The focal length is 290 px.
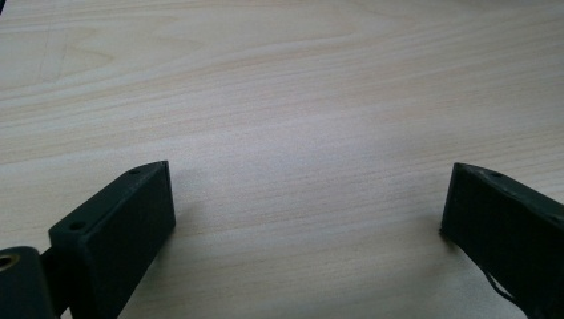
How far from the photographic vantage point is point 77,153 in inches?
4.48

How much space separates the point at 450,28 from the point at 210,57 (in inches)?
4.66

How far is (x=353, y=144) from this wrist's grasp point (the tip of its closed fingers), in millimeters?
23

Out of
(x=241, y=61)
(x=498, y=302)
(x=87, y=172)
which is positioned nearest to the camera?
(x=498, y=302)

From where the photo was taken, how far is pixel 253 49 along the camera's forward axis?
13.7 cm

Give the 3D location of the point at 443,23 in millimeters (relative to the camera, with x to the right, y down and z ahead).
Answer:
(81, -69, 144)

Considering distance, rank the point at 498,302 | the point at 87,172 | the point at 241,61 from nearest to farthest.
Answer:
1. the point at 498,302
2. the point at 87,172
3. the point at 241,61

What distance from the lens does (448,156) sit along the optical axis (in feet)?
0.364

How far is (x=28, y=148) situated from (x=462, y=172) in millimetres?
156

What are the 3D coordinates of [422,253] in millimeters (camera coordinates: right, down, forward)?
(46, 31, 95)

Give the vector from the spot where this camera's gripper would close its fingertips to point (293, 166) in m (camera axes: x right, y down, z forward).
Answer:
(-0.005, -0.005, -0.004)

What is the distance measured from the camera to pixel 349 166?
10.9 centimetres

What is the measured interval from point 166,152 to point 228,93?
3.6 cm

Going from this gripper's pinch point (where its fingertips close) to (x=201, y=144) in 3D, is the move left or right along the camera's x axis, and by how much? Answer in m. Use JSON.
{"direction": "left", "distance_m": 0.042}

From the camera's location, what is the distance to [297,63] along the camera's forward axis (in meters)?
0.133

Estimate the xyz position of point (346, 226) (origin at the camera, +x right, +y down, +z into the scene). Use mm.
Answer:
(22, 23, 99)

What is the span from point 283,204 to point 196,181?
0.111 ft

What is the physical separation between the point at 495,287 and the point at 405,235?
30mm

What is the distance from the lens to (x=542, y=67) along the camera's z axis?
13.0 centimetres

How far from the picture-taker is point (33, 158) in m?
0.113

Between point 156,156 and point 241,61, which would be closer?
point 156,156

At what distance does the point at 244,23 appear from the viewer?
146 millimetres

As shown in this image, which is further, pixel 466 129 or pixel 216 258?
pixel 466 129

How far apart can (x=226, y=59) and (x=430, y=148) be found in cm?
9.7

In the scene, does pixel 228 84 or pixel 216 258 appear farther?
pixel 228 84

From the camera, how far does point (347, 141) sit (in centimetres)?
11.4

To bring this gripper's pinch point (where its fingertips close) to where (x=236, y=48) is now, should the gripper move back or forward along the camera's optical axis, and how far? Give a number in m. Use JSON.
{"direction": "forward", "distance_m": 0.024}
